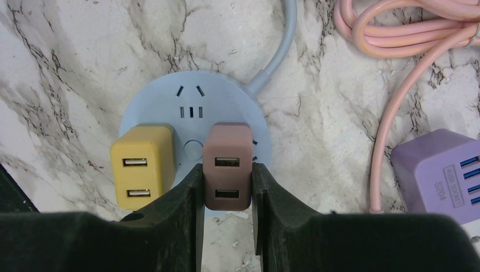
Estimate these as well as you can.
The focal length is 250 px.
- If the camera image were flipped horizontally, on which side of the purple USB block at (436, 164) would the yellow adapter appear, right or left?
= right
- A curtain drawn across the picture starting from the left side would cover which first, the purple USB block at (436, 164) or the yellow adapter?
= the yellow adapter
